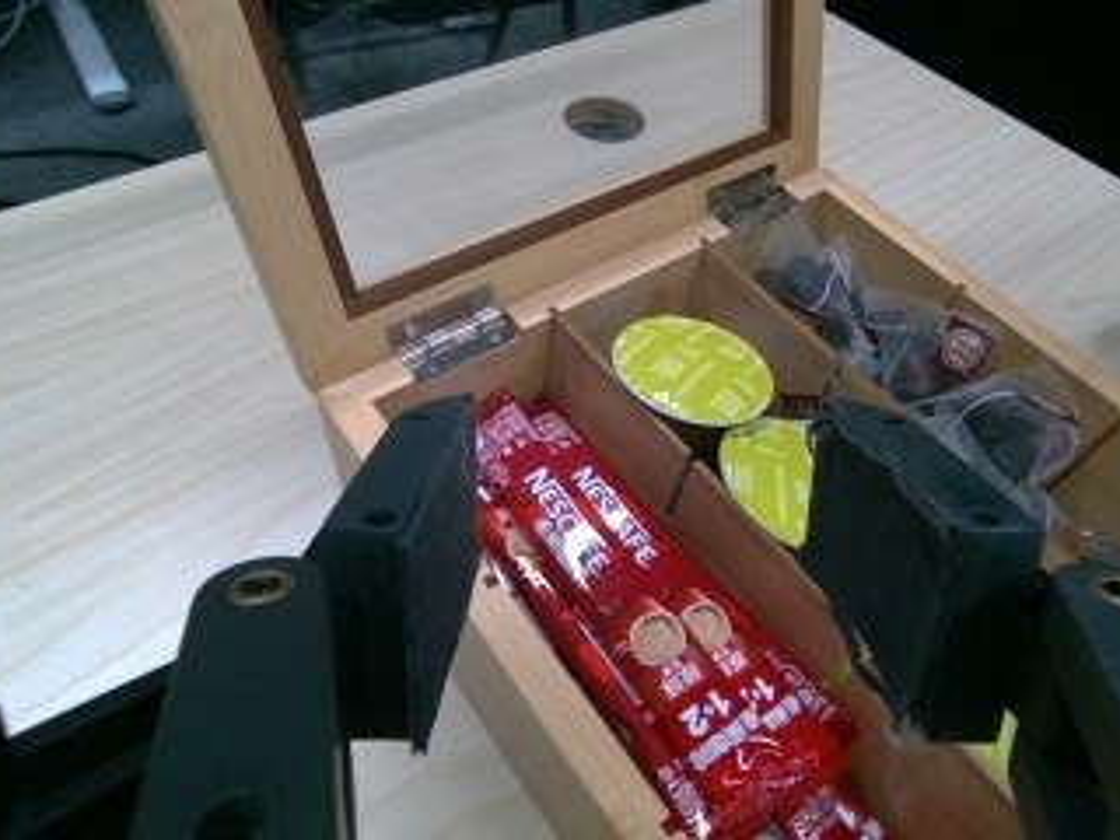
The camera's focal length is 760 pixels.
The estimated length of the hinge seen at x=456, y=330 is 3.7 centimeters.
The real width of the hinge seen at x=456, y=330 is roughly 1.9 centimeters.
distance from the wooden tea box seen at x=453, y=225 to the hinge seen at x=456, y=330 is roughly 3.3 centimeters
